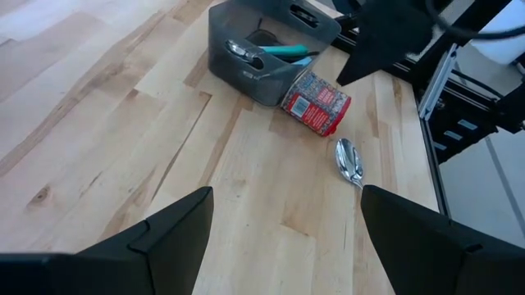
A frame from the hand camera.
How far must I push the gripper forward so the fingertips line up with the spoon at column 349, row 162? Estimated 9.3 inches.
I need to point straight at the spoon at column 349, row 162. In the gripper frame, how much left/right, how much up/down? The gripper should go 4.1 inches right and 3.3 inches down.
